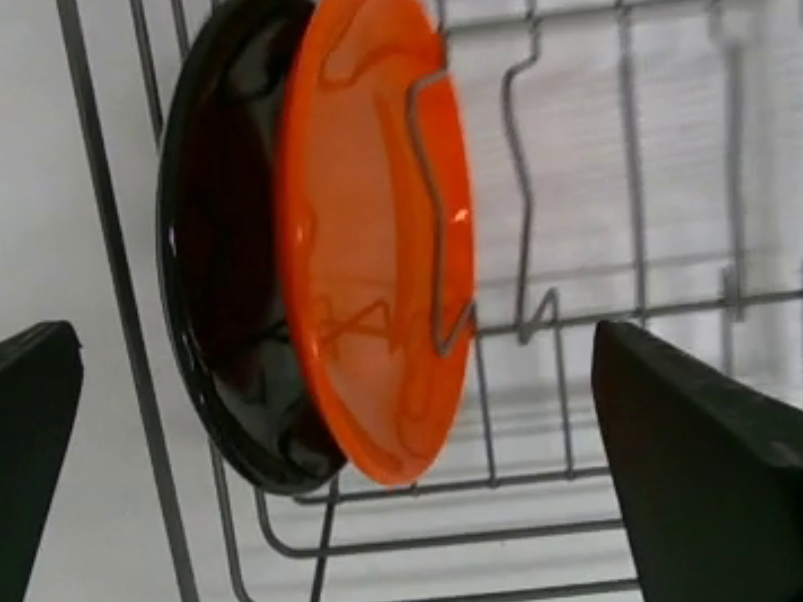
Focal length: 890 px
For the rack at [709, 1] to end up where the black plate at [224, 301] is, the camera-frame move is 15.8 cm left, 10.1 cm down and 10.4 cm back.
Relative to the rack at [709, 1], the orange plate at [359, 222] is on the left in the image.
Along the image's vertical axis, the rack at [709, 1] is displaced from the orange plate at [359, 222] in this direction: up.
